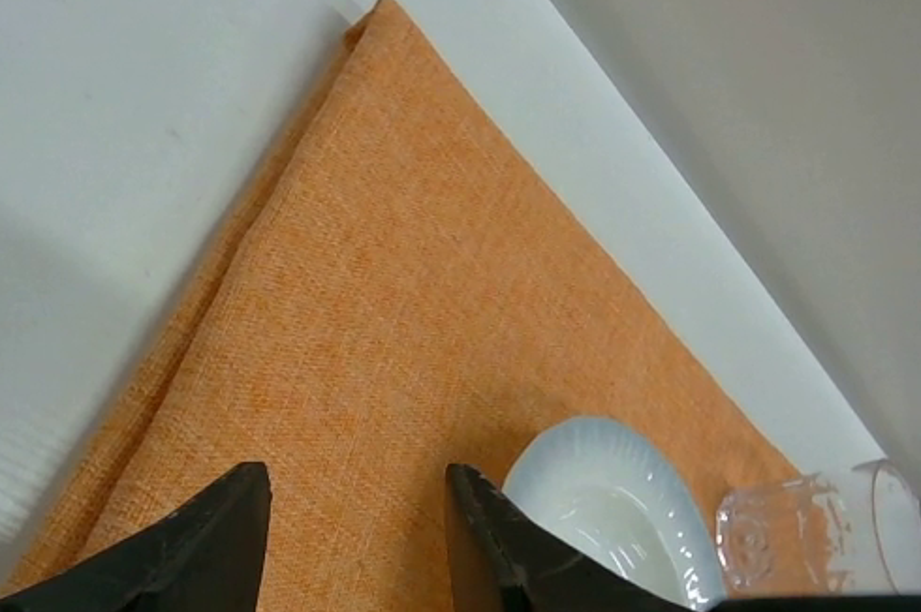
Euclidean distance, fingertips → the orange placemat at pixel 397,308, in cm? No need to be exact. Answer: 15 cm
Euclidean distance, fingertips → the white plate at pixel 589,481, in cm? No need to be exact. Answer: 19 cm
